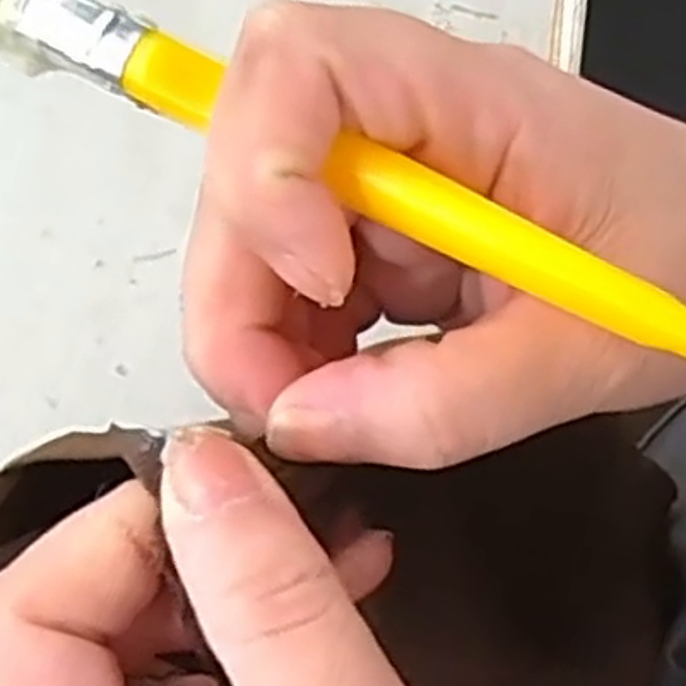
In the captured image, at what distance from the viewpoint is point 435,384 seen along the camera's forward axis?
165mm

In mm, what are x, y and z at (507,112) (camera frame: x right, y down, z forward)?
(27, -37, 168)

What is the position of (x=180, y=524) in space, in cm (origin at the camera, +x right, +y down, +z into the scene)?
(-2.3, 2.7, 16.1)

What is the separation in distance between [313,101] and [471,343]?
4.5 centimetres

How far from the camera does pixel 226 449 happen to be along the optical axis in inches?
6.55

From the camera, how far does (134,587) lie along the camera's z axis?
16.4cm

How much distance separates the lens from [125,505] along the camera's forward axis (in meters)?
0.166

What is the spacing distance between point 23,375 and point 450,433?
0.693 ft

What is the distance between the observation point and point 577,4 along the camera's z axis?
37.0 centimetres

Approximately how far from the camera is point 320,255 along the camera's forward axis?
15.8 centimetres

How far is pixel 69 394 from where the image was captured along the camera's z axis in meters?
0.341

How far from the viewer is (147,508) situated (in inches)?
6.53

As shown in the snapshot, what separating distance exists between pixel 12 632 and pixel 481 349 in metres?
0.079

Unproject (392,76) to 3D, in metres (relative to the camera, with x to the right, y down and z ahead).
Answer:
(0.008, -0.040, 0.157)

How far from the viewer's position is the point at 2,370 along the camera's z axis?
345 mm
